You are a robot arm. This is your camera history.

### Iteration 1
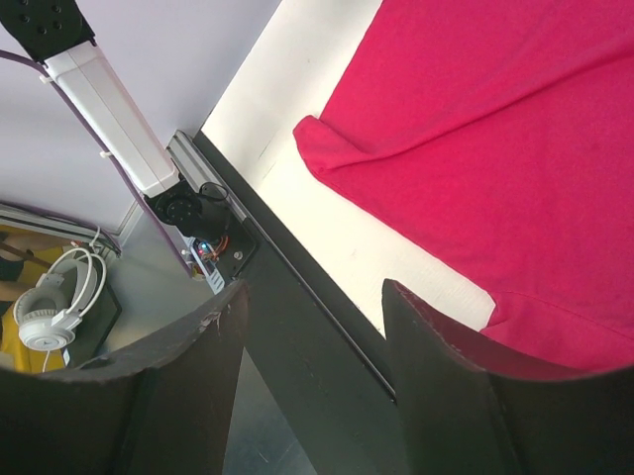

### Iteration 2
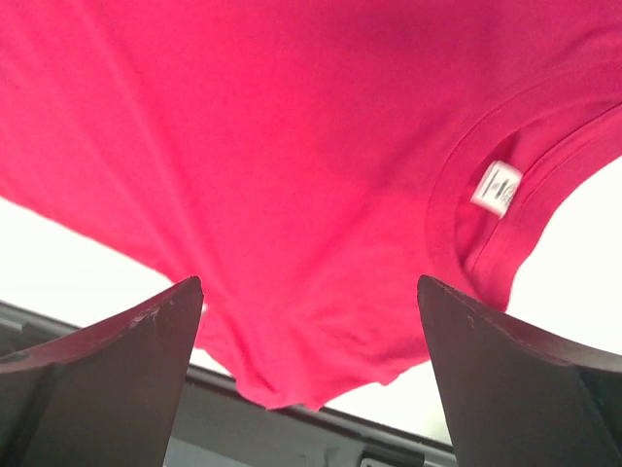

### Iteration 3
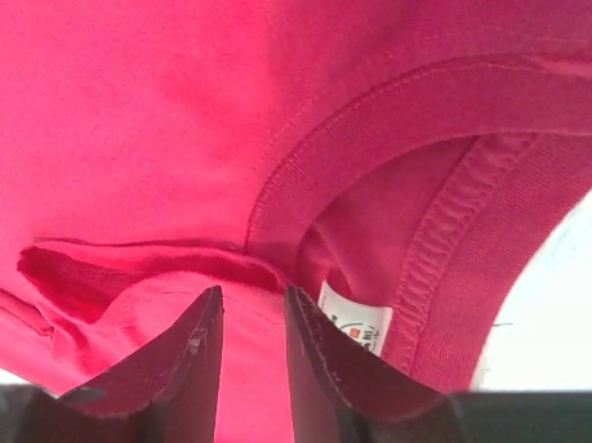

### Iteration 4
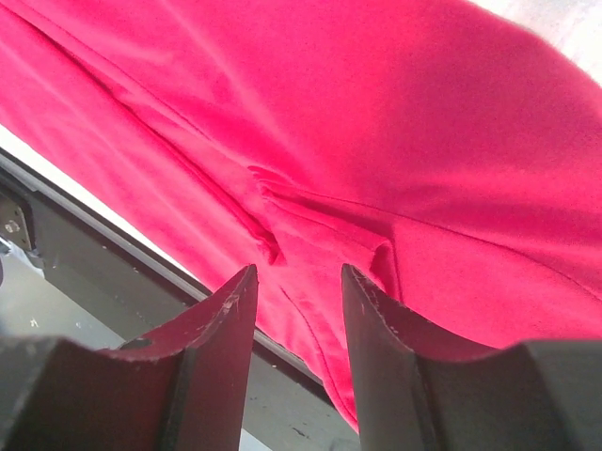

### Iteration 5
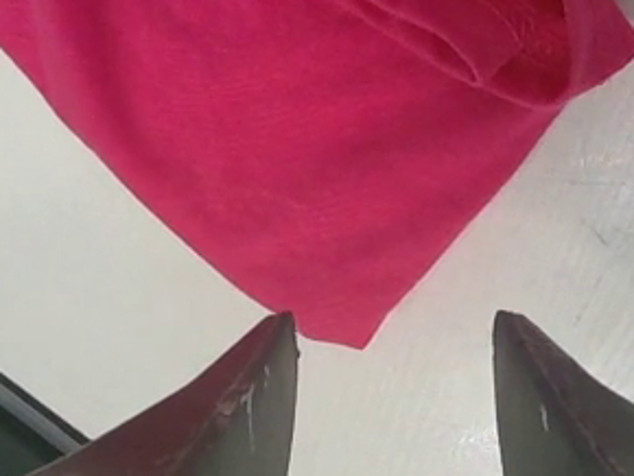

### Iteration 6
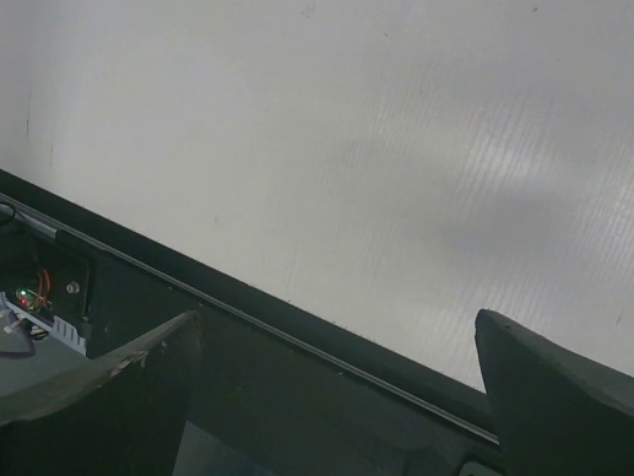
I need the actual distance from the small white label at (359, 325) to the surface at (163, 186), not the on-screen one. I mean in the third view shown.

8.3 cm

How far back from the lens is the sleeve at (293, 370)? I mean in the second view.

38.4 cm

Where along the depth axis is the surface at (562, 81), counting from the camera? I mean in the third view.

10.6 cm

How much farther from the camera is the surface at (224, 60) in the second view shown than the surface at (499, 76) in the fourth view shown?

11.8 cm

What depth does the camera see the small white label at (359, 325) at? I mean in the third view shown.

15.9 cm

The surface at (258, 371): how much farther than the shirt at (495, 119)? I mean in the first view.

11.2 cm

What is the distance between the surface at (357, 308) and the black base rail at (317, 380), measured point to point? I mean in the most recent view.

7.9 cm

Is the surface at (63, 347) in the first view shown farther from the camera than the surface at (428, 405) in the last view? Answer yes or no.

yes

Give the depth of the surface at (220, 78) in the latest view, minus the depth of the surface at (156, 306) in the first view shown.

-30.4 cm

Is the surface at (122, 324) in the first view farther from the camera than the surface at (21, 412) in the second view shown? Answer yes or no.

yes

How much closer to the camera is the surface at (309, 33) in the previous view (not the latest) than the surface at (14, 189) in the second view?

13.5 cm

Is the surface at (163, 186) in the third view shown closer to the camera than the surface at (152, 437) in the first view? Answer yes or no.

no

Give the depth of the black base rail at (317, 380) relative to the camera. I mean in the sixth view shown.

41.0 cm

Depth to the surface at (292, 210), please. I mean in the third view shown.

15.7 cm

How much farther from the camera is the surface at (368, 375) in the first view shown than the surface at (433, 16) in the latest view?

10.1 cm

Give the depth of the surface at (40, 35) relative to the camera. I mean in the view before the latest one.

29.6 cm

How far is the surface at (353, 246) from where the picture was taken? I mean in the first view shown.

48.7 cm

